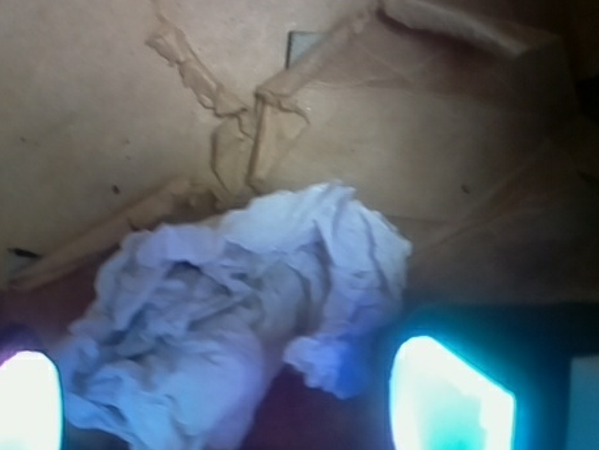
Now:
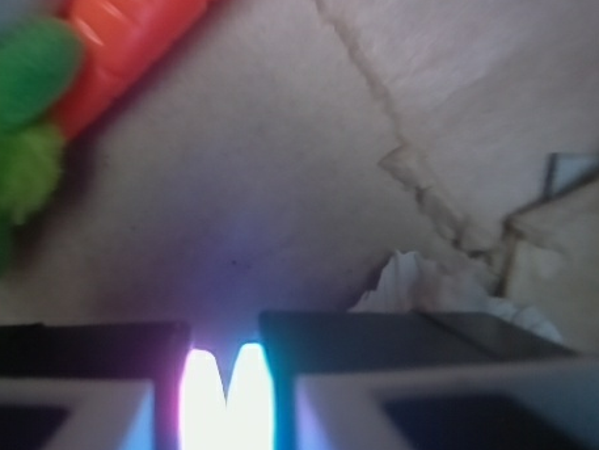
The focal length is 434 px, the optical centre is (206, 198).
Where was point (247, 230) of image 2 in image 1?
[33, 107]
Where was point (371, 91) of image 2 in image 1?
out of view
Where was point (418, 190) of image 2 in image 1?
[179, 64]
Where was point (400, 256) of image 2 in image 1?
[171, 127]
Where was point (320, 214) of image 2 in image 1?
[98, 90]
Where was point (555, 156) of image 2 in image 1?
[292, 33]
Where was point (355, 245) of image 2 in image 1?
[132, 118]
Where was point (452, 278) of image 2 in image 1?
[218, 144]
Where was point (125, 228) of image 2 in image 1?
out of view
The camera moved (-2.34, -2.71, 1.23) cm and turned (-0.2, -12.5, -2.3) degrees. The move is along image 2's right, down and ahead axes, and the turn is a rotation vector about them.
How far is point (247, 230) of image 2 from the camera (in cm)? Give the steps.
Same point in image 1: (33, 107)
Lens distortion: small
Corrected for the turn = (33, 107) rotated by (0.2, 12.5, 2.3) degrees = (139, 106)
Parallax in y = 106 - 230 = -124 px
Pixels from centre = 106 - 198 = -92 px
Depth = (focal length × move down - pixels from centre × move ahead) / parallax = (434 × (-2.71) - (-92) × 1.23) / (-124) = (-1176.14 - (-113.16)) / (-124) = -1062.98 / (-124) = 8.6 cm
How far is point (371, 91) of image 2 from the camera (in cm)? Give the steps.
Same point in image 1: out of view, so can't triangulate
Estimated depth ≈ 7.7 cm
